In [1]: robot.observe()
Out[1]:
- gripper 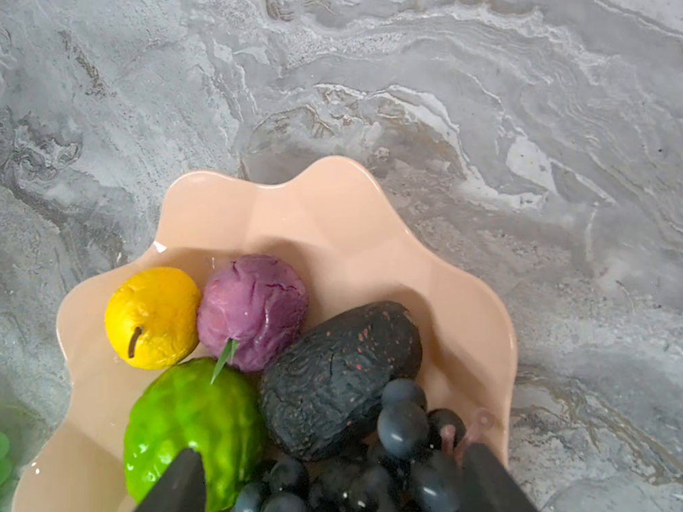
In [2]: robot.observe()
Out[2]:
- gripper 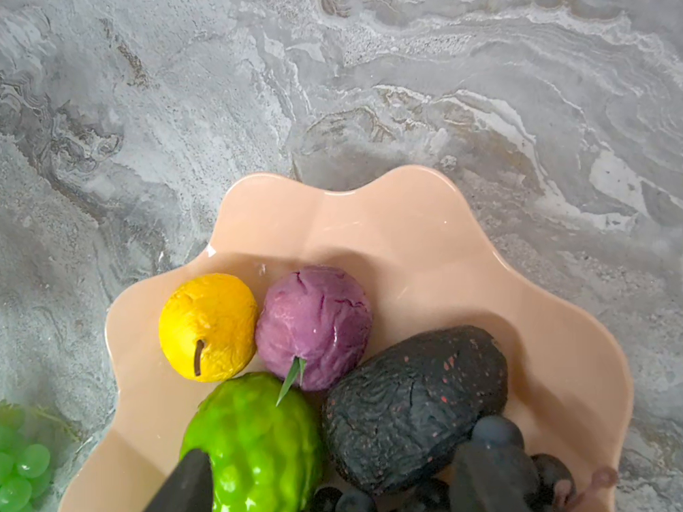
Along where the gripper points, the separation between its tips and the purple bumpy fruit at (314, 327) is 10.0 centimetres.
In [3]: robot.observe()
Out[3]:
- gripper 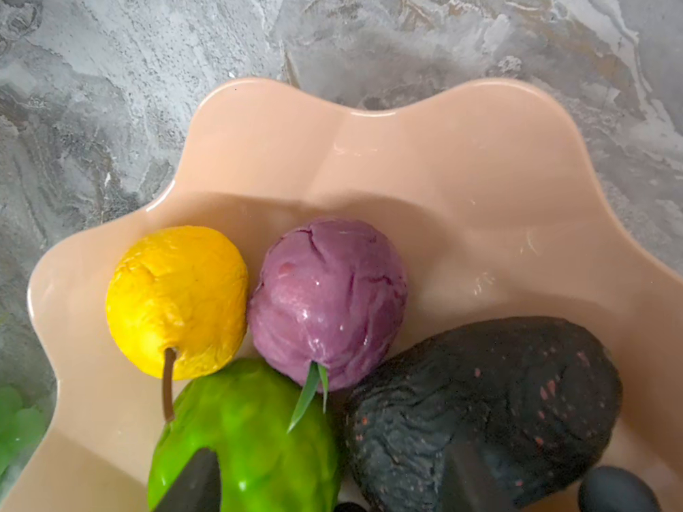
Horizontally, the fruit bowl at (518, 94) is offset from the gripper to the right.
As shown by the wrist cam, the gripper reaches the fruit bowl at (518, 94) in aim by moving up.
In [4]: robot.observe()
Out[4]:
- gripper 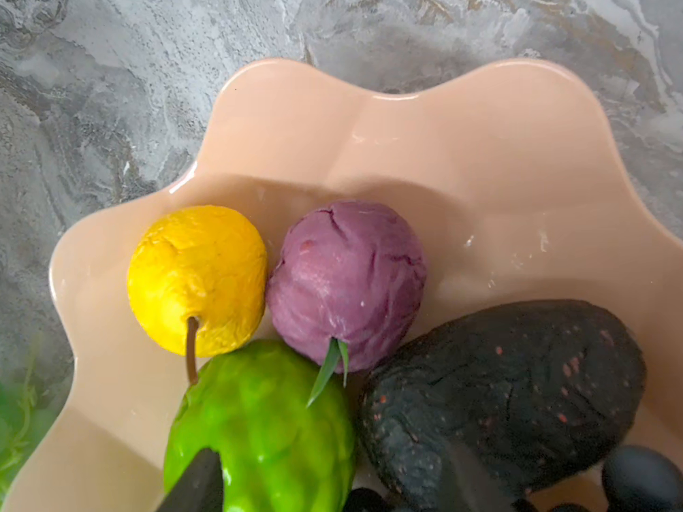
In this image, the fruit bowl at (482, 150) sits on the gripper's right.
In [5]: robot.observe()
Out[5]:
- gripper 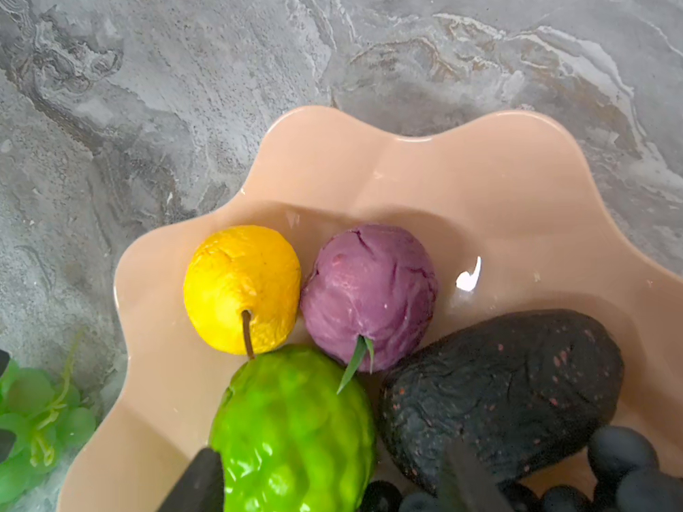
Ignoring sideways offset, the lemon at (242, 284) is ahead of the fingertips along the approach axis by 7.5 centimetres.
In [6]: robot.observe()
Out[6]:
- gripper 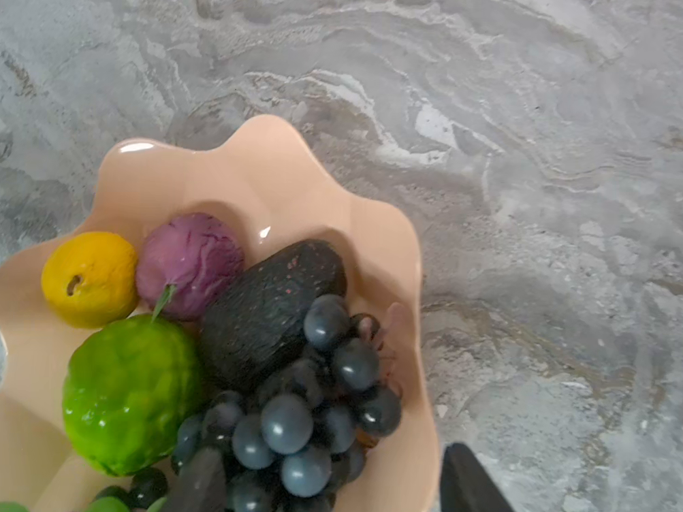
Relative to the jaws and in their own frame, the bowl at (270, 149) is 2.9 centimetres to the left, 0.0 centimetres up and 18.3 centimetres forward.
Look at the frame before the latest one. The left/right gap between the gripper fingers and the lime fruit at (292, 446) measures 1.0 centimetres to the left.
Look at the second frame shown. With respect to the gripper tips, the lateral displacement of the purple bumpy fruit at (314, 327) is 0.4 centimetres to the left.
